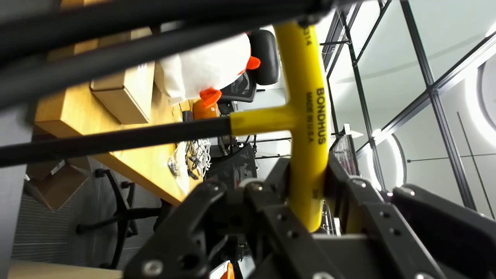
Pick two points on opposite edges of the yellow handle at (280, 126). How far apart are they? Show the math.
Actual size ~ 4.1 cm
Edge pixels: (231, 126), (326, 126)
Size in the image = 326 - 231 = 95 px
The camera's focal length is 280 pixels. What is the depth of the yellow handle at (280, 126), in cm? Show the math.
Depth = focal length * actual size / size in the image = 280 * 4.1 / 95 = 12.1 cm
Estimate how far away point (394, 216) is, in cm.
9.7
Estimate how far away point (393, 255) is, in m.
0.077
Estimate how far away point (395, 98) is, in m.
4.504
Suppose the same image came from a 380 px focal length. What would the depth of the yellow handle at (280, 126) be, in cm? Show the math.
Depth = focal length * actual size / size in the image = 380 * 4.1 / 95 = 16.4 cm
